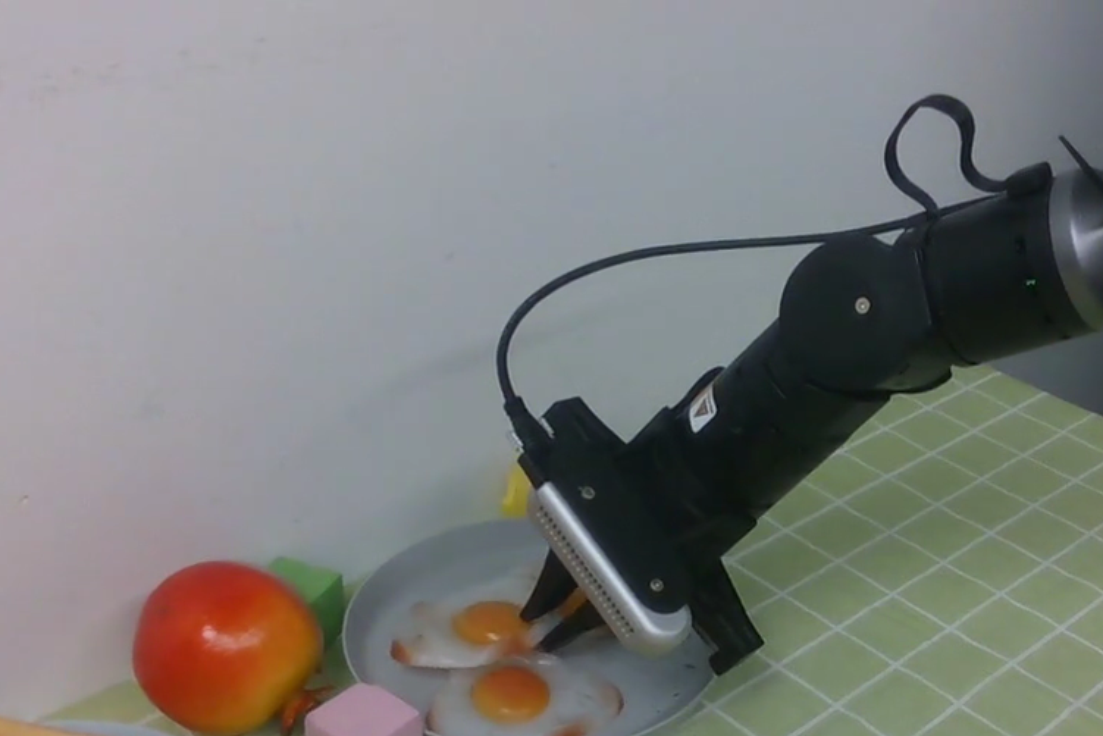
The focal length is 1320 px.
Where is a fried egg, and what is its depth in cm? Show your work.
Pixel: (529, 702)
Opposite edges: (432, 702), (621, 702)
Span in the image = 621 - 432 = 189 px
Physical span ≈ 9.1 cm
Depth = focal length × physical span / span in the image = 1320 × 9.1 / 189 = 63.6 cm
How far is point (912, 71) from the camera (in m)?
0.85
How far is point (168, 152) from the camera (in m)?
0.54
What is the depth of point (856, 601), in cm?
76.1
